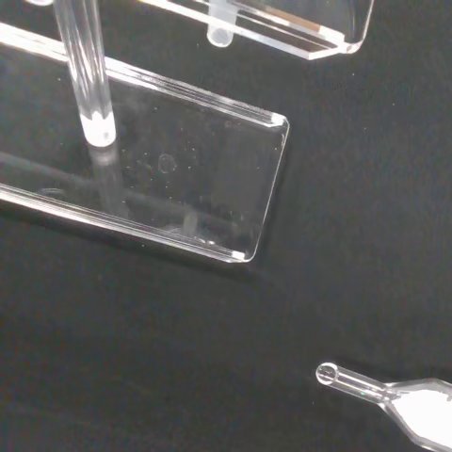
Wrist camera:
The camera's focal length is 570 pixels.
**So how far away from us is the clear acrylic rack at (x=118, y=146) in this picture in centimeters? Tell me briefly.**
Approximately 32.7 cm.

